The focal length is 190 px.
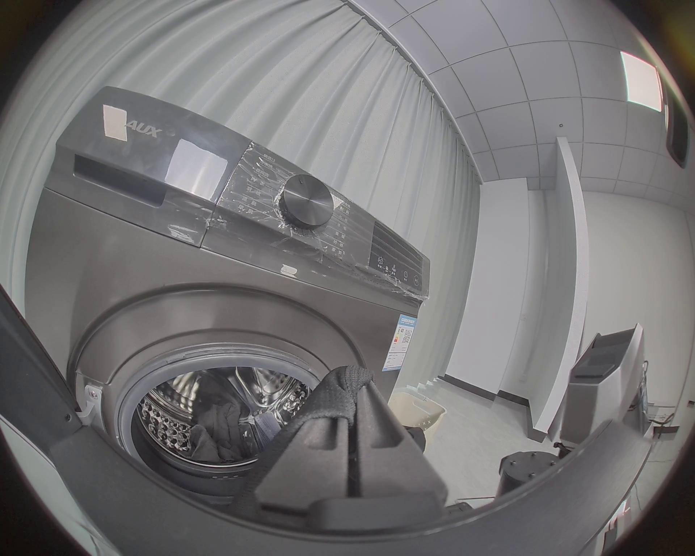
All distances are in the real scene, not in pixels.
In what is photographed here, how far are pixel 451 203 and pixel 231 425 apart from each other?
217.8 centimetres

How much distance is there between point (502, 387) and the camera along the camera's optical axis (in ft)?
5.433

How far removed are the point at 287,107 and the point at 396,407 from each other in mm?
1469

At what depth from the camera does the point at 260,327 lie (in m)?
0.193

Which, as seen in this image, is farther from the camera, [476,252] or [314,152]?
[476,252]

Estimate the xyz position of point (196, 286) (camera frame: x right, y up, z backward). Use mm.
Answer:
(-137, -8, -143)

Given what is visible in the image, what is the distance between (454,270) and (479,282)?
0.679 metres

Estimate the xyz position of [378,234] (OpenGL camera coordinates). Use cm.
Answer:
(4.6, 6.3, -27.0)

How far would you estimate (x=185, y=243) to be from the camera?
0.131 meters

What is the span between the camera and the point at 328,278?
0.728 feet

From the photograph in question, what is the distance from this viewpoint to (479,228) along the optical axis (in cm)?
228.5

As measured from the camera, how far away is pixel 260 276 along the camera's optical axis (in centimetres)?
17.6

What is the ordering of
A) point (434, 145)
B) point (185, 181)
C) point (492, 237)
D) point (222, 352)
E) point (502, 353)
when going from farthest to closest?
point (492, 237), point (502, 353), point (434, 145), point (222, 352), point (185, 181)

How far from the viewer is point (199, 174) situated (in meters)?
0.125

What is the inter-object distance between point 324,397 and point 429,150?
72.64 inches

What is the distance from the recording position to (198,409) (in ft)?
1.224

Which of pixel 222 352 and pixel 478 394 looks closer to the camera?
pixel 222 352
